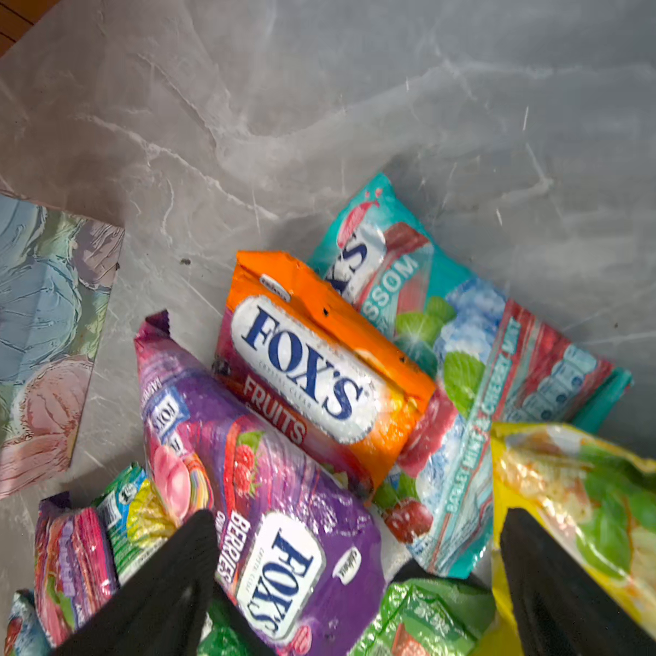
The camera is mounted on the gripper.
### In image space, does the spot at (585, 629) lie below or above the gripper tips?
Below.

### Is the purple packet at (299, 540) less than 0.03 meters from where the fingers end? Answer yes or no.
No.

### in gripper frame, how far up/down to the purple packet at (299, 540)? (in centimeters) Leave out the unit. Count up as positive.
-6.5

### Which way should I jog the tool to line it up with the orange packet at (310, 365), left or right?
left

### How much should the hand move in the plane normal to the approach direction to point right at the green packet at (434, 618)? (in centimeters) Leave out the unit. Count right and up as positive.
[3.7, -12.4]

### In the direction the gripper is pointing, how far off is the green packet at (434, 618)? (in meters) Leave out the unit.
0.043

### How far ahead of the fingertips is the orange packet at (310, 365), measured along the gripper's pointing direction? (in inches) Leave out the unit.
3.5

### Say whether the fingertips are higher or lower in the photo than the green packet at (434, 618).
Higher.

